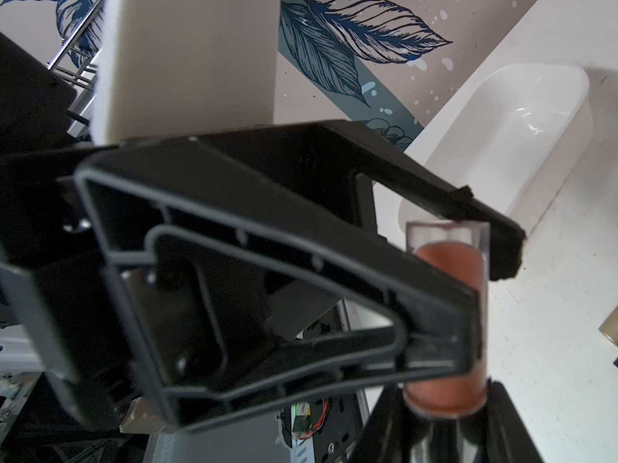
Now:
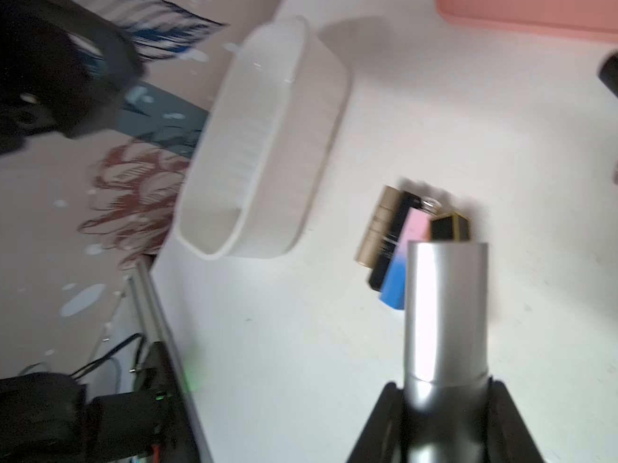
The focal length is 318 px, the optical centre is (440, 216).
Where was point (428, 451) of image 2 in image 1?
moved
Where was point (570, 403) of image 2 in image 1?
out of view
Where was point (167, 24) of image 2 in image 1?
[410, 35]
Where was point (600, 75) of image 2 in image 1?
out of view
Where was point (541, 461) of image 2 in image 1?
on the gripper
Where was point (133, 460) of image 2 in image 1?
[302, 401]
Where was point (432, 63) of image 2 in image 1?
out of view
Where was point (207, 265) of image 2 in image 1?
hidden
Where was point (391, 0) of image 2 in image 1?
out of view
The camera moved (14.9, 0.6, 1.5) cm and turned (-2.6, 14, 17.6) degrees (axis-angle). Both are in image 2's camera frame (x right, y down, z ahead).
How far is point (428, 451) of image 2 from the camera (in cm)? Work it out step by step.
Match in image 1: it moved, so can't triangulate
Estimated depth ≈ 7.7 cm
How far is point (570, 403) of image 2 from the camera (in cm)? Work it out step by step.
Match in image 1: out of view, so can't triangulate
Estimated depth ≈ 17.4 cm
